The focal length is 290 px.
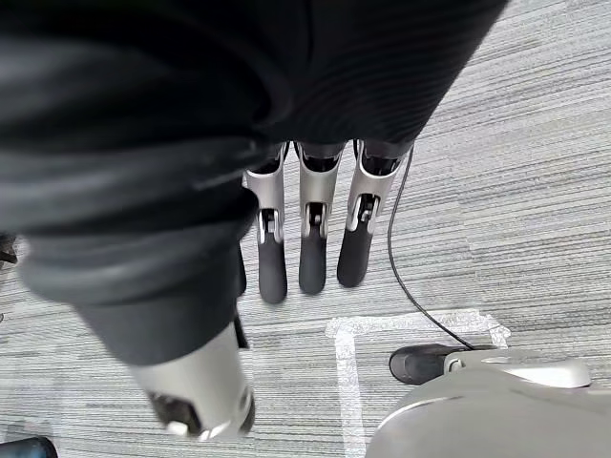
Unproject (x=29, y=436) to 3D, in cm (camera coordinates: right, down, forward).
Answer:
(-80.4, 58.6, 83.5)

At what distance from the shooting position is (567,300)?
457 mm

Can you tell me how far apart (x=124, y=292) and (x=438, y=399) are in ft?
0.691

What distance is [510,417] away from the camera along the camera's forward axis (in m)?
0.162

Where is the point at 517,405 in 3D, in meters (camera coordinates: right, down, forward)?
(0.131, 0.098, 0.169)

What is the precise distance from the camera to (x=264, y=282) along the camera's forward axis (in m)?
0.143

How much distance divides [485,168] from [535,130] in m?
0.106

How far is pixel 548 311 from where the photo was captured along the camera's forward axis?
18.23 inches

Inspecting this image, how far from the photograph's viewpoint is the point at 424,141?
0.578m

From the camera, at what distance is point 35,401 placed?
33.51 inches

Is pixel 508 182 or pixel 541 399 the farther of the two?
pixel 508 182

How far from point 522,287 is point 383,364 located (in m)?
0.269

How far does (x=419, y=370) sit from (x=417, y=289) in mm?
138

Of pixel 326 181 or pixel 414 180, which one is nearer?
pixel 326 181

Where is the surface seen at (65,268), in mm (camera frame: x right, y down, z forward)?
(-40, 5, 49)

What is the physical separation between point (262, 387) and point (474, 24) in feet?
2.156

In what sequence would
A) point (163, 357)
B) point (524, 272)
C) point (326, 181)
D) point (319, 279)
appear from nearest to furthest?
point (163, 357) < point (326, 181) < point (319, 279) < point (524, 272)

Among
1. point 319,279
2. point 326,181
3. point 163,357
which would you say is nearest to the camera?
point 163,357

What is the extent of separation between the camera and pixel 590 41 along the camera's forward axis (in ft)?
1.672

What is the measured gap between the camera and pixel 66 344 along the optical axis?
84.4 cm

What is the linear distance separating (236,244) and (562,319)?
0.600 metres

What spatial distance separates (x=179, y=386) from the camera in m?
0.068

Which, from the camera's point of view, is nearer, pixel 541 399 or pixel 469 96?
pixel 541 399
